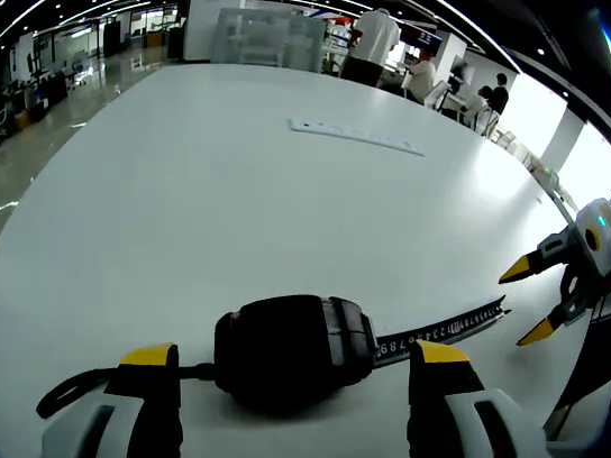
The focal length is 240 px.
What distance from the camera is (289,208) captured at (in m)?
0.246

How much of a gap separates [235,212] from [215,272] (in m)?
0.068

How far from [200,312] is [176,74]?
0.715m

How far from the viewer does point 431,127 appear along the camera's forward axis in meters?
0.654

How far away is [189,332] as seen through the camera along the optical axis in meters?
0.143

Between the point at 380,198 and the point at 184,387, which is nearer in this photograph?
the point at 184,387

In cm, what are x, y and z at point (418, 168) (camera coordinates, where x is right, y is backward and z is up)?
(20.6, -39.2, 11.0)

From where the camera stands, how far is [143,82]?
1.512 feet

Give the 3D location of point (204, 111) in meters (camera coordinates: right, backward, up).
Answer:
(-0.180, -0.364, 0.211)

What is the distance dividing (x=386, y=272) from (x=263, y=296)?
11.9cm

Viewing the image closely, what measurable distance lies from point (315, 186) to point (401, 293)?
6.10 inches

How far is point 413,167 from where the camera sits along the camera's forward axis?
1.279 feet

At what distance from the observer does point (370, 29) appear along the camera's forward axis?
74.25 inches

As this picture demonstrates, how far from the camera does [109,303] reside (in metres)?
0.134

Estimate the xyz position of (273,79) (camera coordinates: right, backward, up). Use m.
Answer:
(-0.091, -0.587, 0.433)

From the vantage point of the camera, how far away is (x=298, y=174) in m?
0.288

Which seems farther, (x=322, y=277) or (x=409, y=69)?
(x=409, y=69)

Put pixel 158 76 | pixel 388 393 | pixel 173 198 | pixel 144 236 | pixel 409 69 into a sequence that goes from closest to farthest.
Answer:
pixel 388 393 → pixel 144 236 → pixel 173 198 → pixel 158 76 → pixel 409 69

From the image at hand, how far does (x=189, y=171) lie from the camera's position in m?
0.252

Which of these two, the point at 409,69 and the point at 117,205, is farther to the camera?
the point at 409,69

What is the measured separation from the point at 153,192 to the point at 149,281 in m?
0.109

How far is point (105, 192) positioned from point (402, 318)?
33.9 cm

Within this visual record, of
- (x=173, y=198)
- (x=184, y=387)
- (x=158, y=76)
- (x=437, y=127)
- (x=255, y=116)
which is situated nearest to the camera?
(x=184, y=387)
